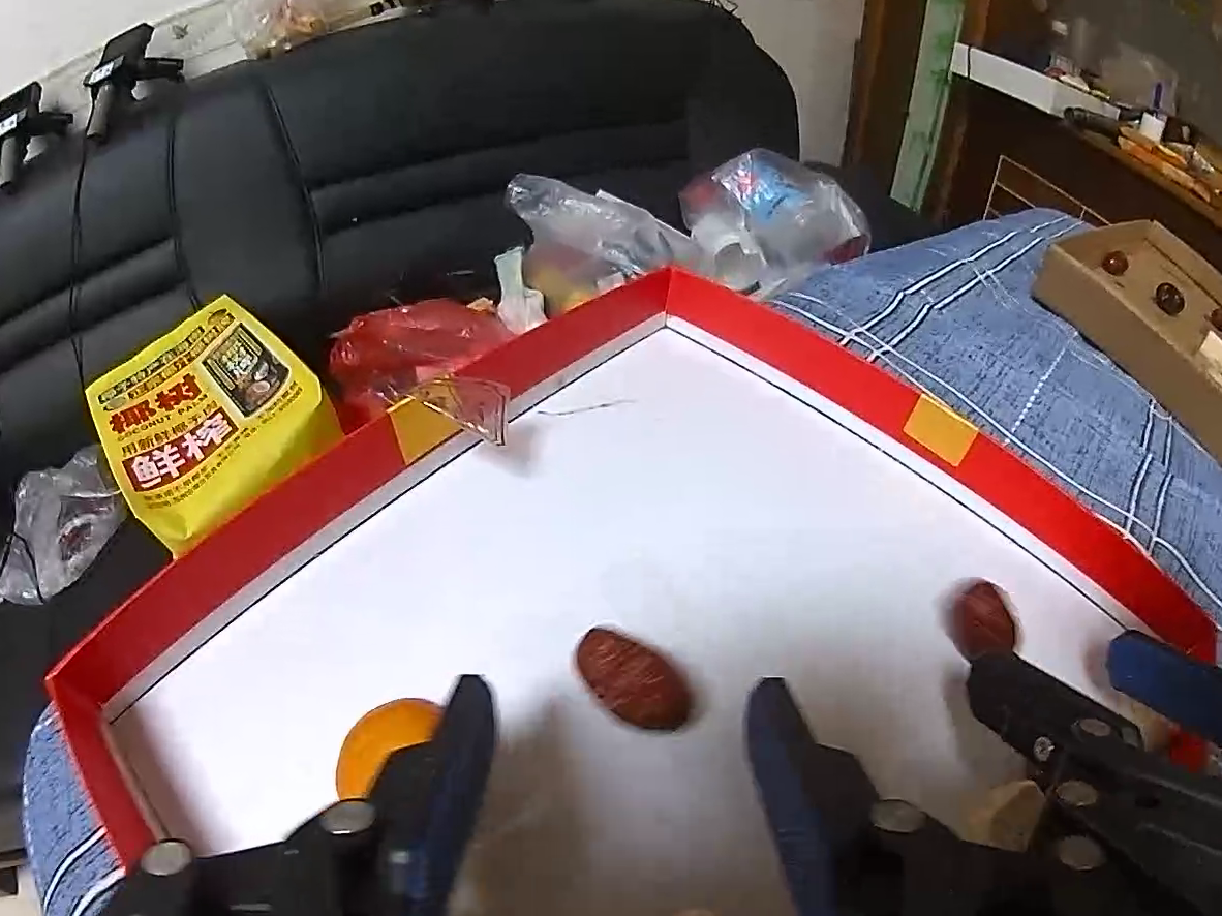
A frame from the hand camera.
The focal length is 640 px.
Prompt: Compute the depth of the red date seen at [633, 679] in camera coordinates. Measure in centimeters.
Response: About 15.4 cm

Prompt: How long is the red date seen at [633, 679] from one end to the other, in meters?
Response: About 0.035 m

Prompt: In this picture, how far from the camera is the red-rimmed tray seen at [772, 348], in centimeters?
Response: About 23.5 cm

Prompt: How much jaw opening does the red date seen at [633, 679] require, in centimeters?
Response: About 2.1 cm

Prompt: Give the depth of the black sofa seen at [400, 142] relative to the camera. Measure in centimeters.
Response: About 75.8 cm

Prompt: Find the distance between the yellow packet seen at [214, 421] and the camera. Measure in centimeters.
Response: About 55.7 cm

